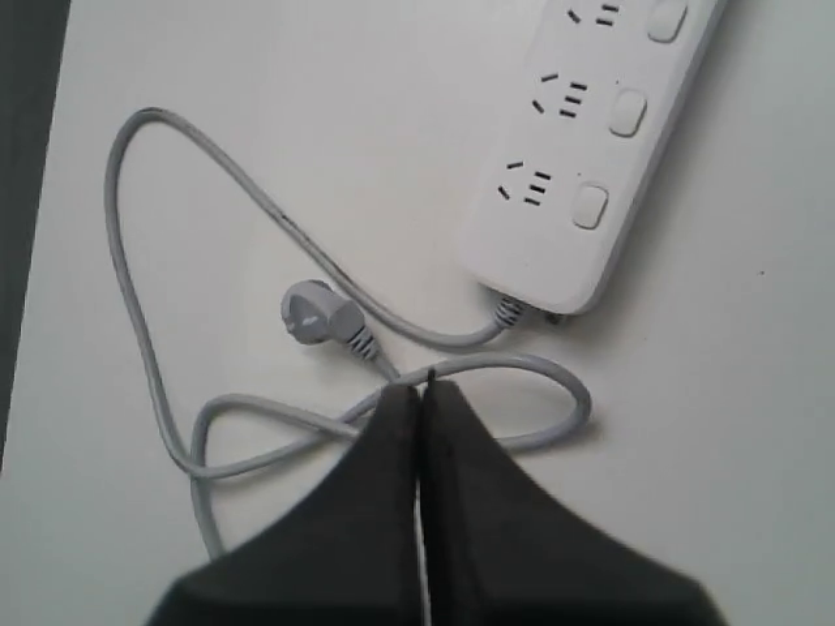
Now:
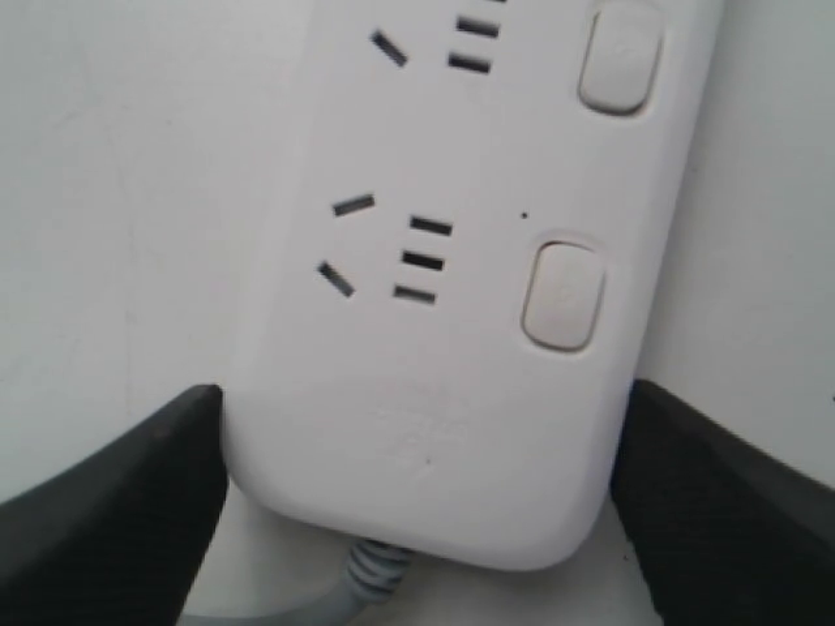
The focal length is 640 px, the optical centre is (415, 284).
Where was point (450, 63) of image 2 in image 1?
[562, 112]
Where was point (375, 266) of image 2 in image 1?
[523, 191]
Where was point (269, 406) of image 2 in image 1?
[479, 241]
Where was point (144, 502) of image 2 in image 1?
on the gripper
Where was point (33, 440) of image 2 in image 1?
[389, 266]
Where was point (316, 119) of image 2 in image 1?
[508, 134]
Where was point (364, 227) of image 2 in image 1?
[521, 176]
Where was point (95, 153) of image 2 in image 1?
[425, 147]
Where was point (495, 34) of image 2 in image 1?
[581, 100]
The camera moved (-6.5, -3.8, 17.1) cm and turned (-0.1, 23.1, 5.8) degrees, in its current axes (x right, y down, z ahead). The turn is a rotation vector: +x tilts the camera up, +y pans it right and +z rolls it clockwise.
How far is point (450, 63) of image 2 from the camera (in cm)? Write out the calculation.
Same point in image 1: (562, 112)
Lens distortion: small
Without the rotation = (562, 112) rotated by (0.1, -23.1, -5.8) degrees = (282, 111)
Parallax in x = 282 − 450 = -168 px
Pixels from centre = 282 − 415 = -133 px
Depth = (focal length × move right − pixels from centre × move ahead) / parallax = (640 × (-6.5) − (-133) × 17.1) / (-168) = (-4160 − (-2274.3)) / (-168) = -1885.7 / (-168) = 11.2 cm
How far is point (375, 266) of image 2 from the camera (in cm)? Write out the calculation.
Same point in image 1: (523, 191)
Lens distortion: small
Without the rotation = (523, 191) rotated by (0.1, -23.1, -5.8) degrees = (251, 191)
Parallax in x = 251 − 375 = -124 px
Pixels from centre = 251 − 415 = -164 px
Depth = (focal length × move right − pixels from centre × move ahead) / parallax = (640 × (-6.5) − (-164) × 17.1) / (-124) = (-4160 − (-2804.4)) / (-124) = -1355.6 / (-124) = 10.9 cm
